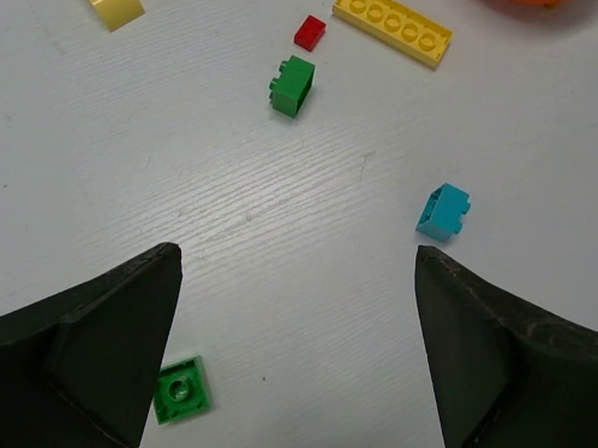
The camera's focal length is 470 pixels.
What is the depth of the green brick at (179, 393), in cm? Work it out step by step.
Real size ≈ 3.2 cm
Endpoints: (173, 365), (185, 416)
Size in pixels = sqrt((185 - 173)^2 + (416 - 365)^2) = 52 px
Distance = focal length * real size / size in pixels = 470 * 3.2 / 52 = 28.9 cm
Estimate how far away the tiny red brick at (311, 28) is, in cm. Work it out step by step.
Real size ≈ 2.6 cm
Endpoints: (301, 45), (318, 19)
Size in pixels = sqrt((318 - 301)^2 + (45 - 19)^2) = 31 px
Distance = focal length * real size / size in pixels = 470 * 2.6 / 31 = 39.4 cm
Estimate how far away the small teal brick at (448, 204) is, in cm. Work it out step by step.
Real size ≈ 4.0 cm
Endpoints: (433, 238), (457, 187)
Size in pixels = sqrt((457 - 433)^2 + (238 - 187)^2) = 56 px
Distance = focal length * real size / size in pixels = 470 * 4.0 / 56 = 33.6 cm
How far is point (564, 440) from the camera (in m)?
0.06
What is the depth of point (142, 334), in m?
0.12
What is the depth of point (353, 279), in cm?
33.8
